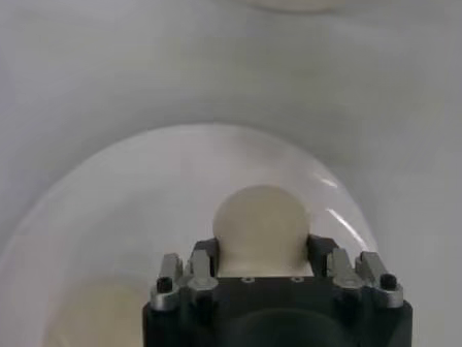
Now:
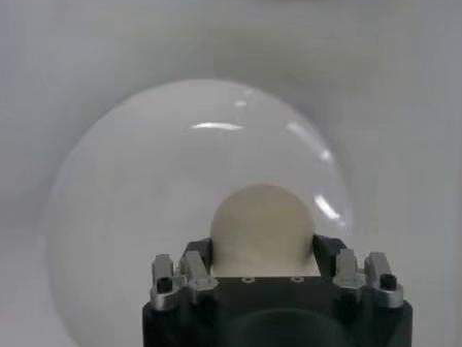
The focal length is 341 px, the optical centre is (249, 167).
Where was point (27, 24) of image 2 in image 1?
out of view
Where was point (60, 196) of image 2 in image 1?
[4, 284]
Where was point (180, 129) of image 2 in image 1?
[170, 188]
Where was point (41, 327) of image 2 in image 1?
out of view
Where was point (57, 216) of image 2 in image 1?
[0, 309]
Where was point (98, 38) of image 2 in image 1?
[63, 68]
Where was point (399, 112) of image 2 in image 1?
[457, 156]
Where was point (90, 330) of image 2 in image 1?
out of view
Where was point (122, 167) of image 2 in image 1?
[90, 240]
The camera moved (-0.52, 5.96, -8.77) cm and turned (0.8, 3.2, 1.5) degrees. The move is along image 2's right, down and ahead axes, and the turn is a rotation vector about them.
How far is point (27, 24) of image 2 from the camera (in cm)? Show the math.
Match in image 1: out of view, so can't triangulate
Depth by eye ≈ 31.2 cm
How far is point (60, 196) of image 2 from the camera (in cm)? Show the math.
Match in image 1: (4, 284)
Lens distortion: small
Without the rotation = (4, 284) rotated by (-0.8, -3.2, -1.5) degrees = (-24, 302)
Parallax in y = 302 - 196 = 106 px
Pixels from centre = 302 - 167 = 135 px
Depth = (focal length * move down - pixels from centre * move ahead) / parallax = (341 * 5.96 - 135 * (-8.77)) / 106 = (2032.36 - (-1183.95)) / 106 = 3216.31 / 106 = 30.3 cm
